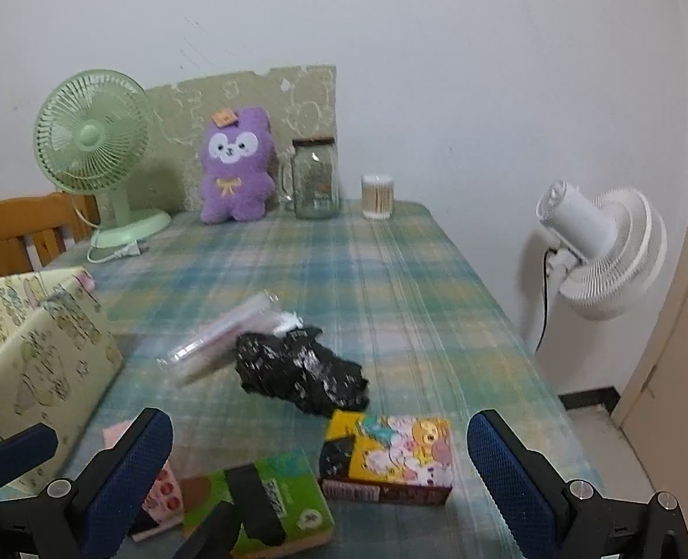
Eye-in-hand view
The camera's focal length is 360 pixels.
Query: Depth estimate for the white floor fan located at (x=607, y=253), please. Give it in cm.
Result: ~54.5 centimetres
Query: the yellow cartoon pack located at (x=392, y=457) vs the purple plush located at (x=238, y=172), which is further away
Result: the purple plush
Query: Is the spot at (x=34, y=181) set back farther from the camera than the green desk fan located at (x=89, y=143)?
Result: yes
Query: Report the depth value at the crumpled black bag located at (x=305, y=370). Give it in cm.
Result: ~23.4 centimetres
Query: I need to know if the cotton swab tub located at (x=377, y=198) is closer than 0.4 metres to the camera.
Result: no
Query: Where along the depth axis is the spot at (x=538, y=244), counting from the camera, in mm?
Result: ~775 millimetres
